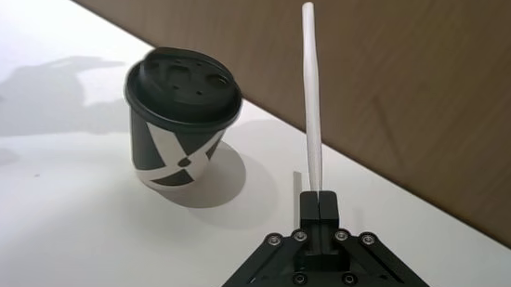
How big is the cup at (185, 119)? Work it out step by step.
Physical size ≈ 11.5 cm
Edges: (178, 49), (193, 182)
Size in the image = √((193 - 178)² + (182 - 49)²) = 134 px
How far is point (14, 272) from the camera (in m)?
0.232
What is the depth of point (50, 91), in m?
0.351
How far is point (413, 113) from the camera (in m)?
0.402
